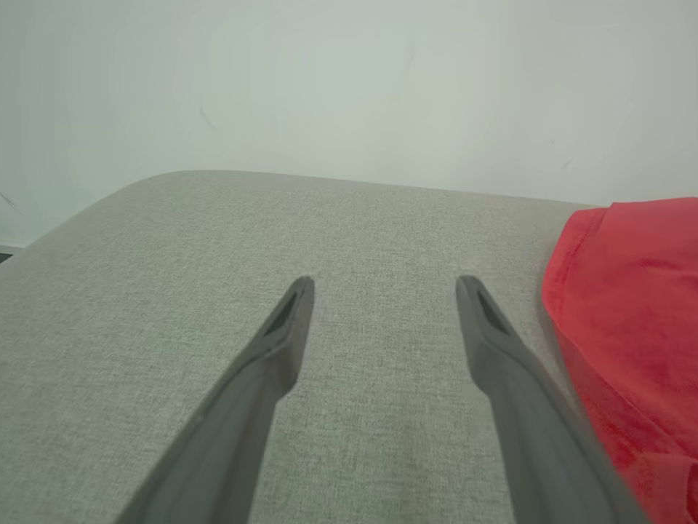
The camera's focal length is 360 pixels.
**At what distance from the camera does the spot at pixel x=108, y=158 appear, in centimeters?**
~65.4 centimeters

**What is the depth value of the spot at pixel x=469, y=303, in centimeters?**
~9.8 centimeters

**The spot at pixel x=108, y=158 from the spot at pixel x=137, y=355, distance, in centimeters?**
~58.4 centimeters

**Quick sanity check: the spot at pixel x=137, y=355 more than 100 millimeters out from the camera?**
Yep

